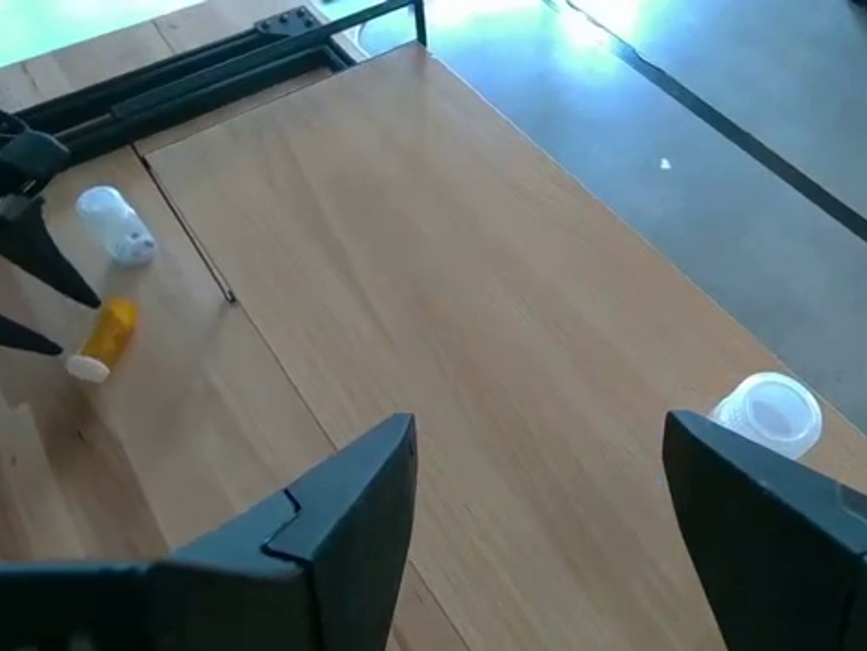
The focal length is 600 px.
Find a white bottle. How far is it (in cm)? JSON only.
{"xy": [109, 218], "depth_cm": 45.3}
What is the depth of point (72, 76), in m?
0.603
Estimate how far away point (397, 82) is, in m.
0.392
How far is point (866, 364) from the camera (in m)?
1.431
